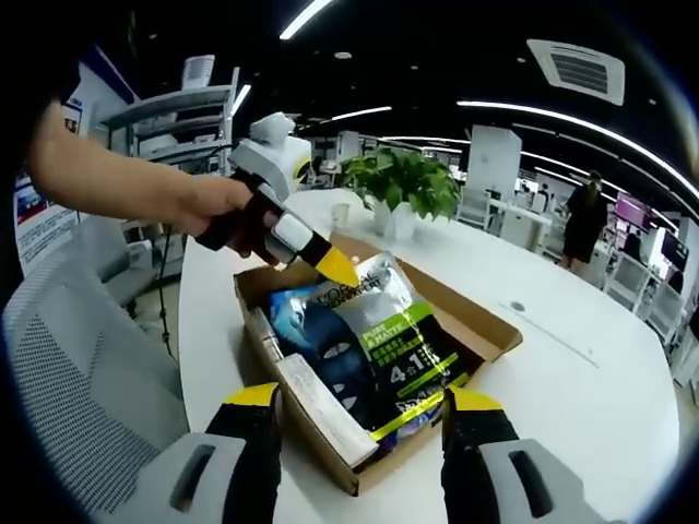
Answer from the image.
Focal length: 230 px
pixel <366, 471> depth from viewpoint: 10cm
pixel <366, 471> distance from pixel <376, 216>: 72cm
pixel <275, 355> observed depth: 25cm
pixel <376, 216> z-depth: 75cm
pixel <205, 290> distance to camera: 40cm
